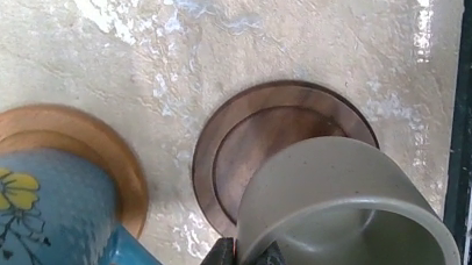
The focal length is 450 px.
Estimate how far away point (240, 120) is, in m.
0.204
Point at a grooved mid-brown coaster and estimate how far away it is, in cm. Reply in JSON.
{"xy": [30, 127], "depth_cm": 20.5}
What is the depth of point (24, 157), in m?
0.174
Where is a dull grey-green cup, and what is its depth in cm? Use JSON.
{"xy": [364, 243], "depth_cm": 17.1}
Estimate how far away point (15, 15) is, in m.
0.194
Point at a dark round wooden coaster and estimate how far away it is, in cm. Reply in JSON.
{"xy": [273, 115], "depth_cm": 20.4}
